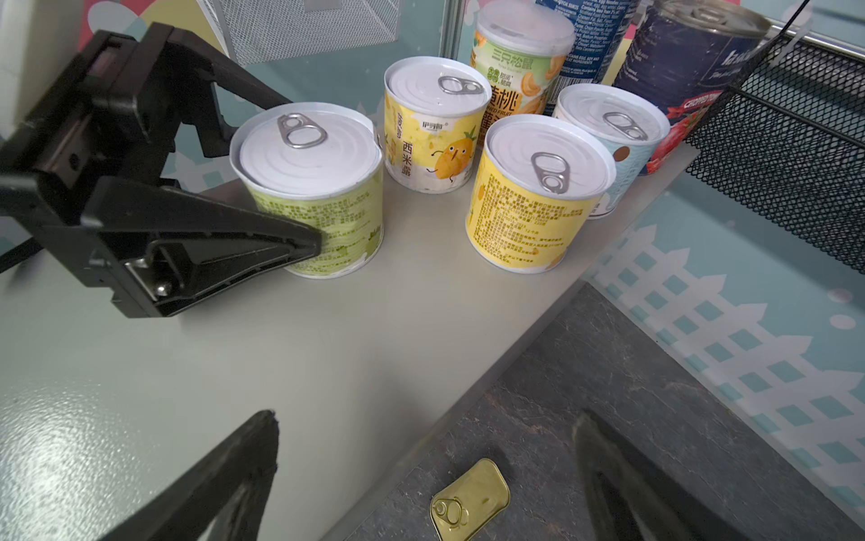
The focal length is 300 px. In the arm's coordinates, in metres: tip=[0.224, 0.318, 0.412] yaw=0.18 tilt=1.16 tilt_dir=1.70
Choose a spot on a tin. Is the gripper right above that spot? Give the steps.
Tin: at (304, 153)
Going straight down, the gripper lands at: (409, 460)
Offset right in the picture ≈ -0.060 m
Offset up in the picture ≈ 0.117 m
Picture right, in the arm's axes = (cos(yaw), sin(yaw)) = (cos(0.18), sin(0.18)) = (0.984, 0.179)
Picture up, in the arm's axes = (-sin(yaw), cos(yaw)) = (-0.179, 0.984)
Move = offset right × picture right + offset up × picture up = -0.060 × (0.984, 0.179) + 0.117 × (-0.179, 0.984) = (-0.080, 0.104) m
New position = tip + move = (0.224, 0.318) + (-0.080, 0.104) = (0.144, 0.422) m
Length of the move = √((-0.080)² + 0.104²) = 0.131 m
Lined up (within 0.02 m)? 0.131 ≥ 0.02, so no
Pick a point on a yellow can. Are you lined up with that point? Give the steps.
Yellow can: at (548, 170)
Going straight down, the gripper lands at: (409, 460)
Offset right in the picture ≈ 0.070 m
Offset up in the picture ≈ 0.119 m
Picture right, in the arm's axes = (cos(yaw), sin(yaw)) = (cos(0.18), sin(0.18)) = (0.984, 0.179)
Picture up, in the arm's axes = (-sin(yaw), cos(yaw)) = (-0.179, 0.984)
Move = offset right × picture right + offset up × picture up = 0.070 × (0.984, 0.179) + 0.119 × (-0.179, 0.984) = (0.048, 0.130) m
New position = tip + move = (0.224, 0.318) + (0.048, 0.130) = (0.272, 0.448) m
Length of the move = √(0.048² + 0.130²) = 0.139 m
Lined up (within 0.02 m)? 0.139 ≥ 0.02, so no
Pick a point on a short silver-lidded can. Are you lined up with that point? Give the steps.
Short silver-lidded can: at (626, 122)
Going straight down, the gripper lands at: (409, 460)
Offset right in the picture ≈ 0.140 m
Offset up in the picture ≈ 0.176 m
Picture right, in the arm's axes = (cos(yaw), sin(yaw)) = (cos(0.18), sin(0.18)) = (0.984, 0.179)
Picture up, in the arm's axes = (-sin(yaw), cos(yaw)) = (-0.179, 0.984)
Move = offset right × picture right + offset up × picture up = 0.140 × (0.984, 0.179) + 0.176 × (-0.179, 0.984) = (0.106, 0.198) m
New position = tip + move = (0.224, 0.318) + (0.106, 0.198) = (0.330, 0.516) m
Length of the move = √(0.106² + 0.198²) = 0.225 m
Lined up (within 0.02 m)? 0.225 ≥ 0.02, so no
